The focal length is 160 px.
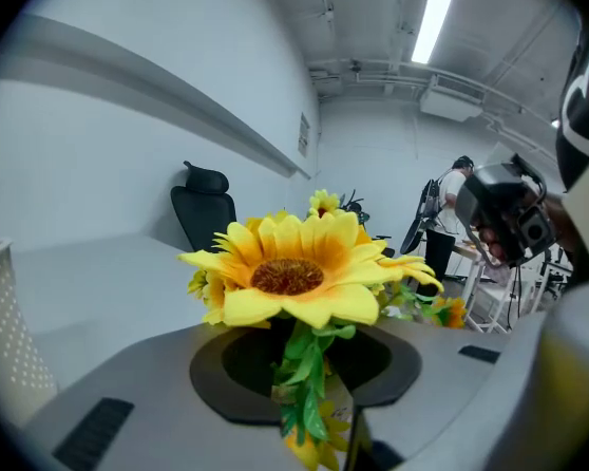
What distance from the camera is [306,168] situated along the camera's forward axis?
7.078 feet

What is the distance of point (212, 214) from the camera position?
0.832 meters

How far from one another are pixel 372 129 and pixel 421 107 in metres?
0.900

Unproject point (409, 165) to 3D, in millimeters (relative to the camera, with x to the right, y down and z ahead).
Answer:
(1761, -1096, 2005)

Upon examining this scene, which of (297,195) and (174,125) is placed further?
(297,195)

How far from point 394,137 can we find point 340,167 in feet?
3.314

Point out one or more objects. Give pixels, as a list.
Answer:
- green stems [303,400]

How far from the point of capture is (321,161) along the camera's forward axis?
2.457 meters

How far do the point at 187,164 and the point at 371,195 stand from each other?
7.767 feet

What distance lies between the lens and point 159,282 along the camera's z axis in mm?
273

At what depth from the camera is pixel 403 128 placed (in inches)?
75.64

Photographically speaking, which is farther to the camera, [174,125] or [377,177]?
[377,177]

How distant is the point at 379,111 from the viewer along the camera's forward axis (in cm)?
199.3

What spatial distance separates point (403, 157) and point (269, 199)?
2.146 meters

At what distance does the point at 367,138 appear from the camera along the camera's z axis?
2.152 m

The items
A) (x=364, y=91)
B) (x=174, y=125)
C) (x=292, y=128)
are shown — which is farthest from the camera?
(x=364, y=91)

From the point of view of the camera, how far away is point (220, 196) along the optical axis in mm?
933

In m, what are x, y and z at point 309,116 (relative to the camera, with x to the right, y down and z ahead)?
(0.200, -1.696, 1.954)
